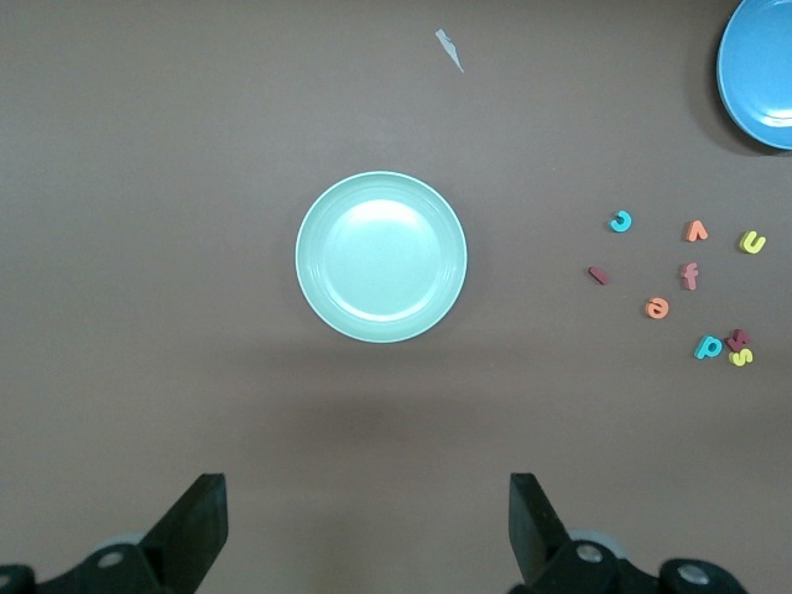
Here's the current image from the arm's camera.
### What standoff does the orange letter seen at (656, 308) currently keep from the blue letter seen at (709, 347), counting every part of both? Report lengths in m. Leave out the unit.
0.059

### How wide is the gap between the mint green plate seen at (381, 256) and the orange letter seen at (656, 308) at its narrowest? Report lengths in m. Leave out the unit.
0.233

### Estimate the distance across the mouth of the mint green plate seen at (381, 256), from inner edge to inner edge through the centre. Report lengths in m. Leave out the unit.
0.185

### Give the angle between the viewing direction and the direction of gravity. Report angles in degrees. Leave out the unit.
7

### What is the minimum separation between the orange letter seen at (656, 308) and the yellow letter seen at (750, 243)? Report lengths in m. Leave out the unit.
0.111

